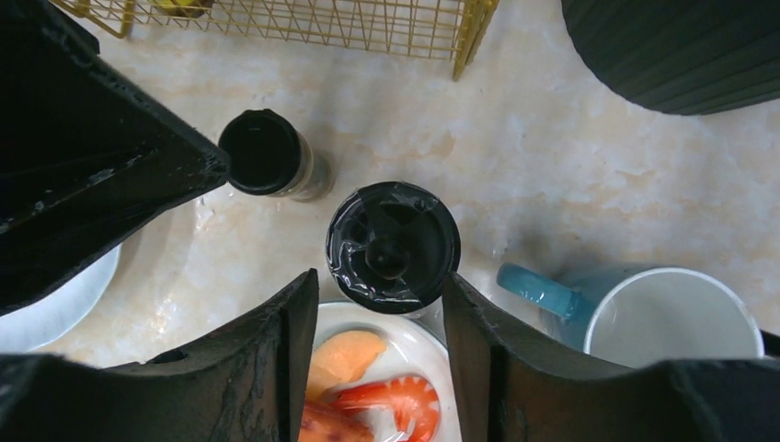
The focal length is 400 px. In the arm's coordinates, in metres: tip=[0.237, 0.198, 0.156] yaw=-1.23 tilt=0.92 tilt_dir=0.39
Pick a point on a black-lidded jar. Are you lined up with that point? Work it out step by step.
Black-lidded jar: at (394, 237)
Going straight down, the gripper lands at: (383, 273)
Offset right in the image: about 0.004 m
Offset up in the image: about 0.015 m
Image right, in the arm's axes = (cos(yaw), sin(yaw)) = (cos(-1.23), sin(-1.23)) = (0.334, -0.942)
Image up, in the arm's axes = (-sin(yaw), cos(yaw)) = (0.942, 0.334)
Move = offset right * image right + offset up * image up = 0.004 * (0.334, -0.942) + 0.015 * (0.942, 0.334) = (0.015, 0.001) m
Target = tip + move = (0.237, 0.198) + (0.015, 0.001) = (0.252, 0.199) m
Distance to move = sqrt(0.015^2 + 0.001^2) = 0.015 m
Lined up (within 0.02 m)? 0.015 < 0.02, so yes
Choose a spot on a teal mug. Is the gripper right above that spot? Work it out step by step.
Teal mug: at (640, 313)
Going straight down, the gripper lands at: (383, 273)
Offset right in the image: about 0.159 m
Offset up in the image: about -0.030 m
Image right, in the arm's axes = (cos(yaw), sin(yaw)) = (cos(-1.23), sin(-1.23)) = (0.334, -0.942)
Image up, in the arm's axes = (-sin(yaw), cos(yaw)) = (0.942, 0.334)
Move = offset right * image right + offset up * image up = 0.159 * (0.334, -0.942) + (-0.030) * (0.942, 0.334) = (0.025, -0.160) m
Target = tip + move = (0.237, 0.198) + (0.025, -0.160) = (0.262, 0.038) m
Distance to move = sqrt(0.025^2 + (-0.160)^2) = 0.162 m
Lined up (within 0.02 m)? 0.162 >= 0.02, so no
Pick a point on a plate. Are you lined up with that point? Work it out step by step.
Plate: at (39, 322)
Going straight down, the gripper lands at: (383, 273)
Offset right in the image: about -0.240 m
Offset up in the image: about -0.043 m
Image right, in the arm's axes = (cos(yaw), sin(yaw)) = (cos(-1.23), sin(-1.23)) = (0.334, -0.942)
Image up, in the arm's axes = (-sin(yaw), cos(yaw)) = (0.942, 0.334)
Move = offset right * image right + offset up * image up = -0.240 * (0.334, -0.942) + (-0.043) * (0.942, 0.334) = (-0.121, 0.212) m
Target = tip + move = (0.237, 0.198) + (-0.121, 0.212) = (0.116, 0.410) m
Distance to move = sqrt((-0.121)^2 + 0.212^2) = 0.244 m
Lined up (within 0.02 m)? 0.244 >= 0.02, so no
